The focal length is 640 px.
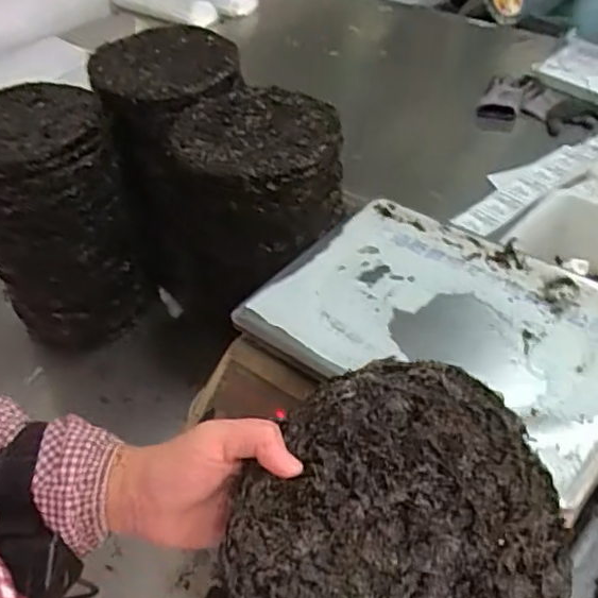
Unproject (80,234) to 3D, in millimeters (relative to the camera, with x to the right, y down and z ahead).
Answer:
(-285, -83, 849)

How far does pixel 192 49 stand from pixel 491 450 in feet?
2.511

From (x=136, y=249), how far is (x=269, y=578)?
76.1cm

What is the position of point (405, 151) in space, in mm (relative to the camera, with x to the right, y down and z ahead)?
(240, -331, 1471)

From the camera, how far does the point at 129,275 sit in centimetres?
94.4

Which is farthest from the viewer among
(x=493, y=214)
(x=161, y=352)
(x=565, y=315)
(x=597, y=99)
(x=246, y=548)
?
(x=597, y=99)

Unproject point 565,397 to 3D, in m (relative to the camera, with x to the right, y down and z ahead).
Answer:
(0.209, 0.078, 0.493)

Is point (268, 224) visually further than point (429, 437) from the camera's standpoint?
Yes

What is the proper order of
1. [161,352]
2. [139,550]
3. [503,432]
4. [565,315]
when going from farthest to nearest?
[161,352] > [139,550] > [565,315] > [503,432]

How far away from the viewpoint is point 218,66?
907 mm

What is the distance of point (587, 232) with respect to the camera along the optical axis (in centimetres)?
102.5

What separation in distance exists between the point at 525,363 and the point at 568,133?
3.151 ft

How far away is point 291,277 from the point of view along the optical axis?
2.043ft

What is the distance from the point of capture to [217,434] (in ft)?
1.192

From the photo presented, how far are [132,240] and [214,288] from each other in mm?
150

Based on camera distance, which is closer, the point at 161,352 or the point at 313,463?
the point at 313,463

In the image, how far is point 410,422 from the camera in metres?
0.377

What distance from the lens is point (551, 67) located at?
1.477 metres

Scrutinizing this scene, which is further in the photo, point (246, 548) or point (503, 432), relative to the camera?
point (503, 432)

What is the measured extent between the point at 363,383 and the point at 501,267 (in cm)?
28.9

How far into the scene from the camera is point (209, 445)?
0.360 meters

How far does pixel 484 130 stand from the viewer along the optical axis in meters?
1.406
